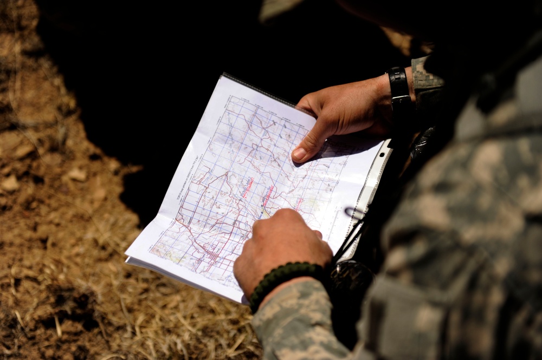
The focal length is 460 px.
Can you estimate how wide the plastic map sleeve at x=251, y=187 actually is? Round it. roughly 0.20 m
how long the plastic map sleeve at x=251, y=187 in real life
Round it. roughly 0.29 m
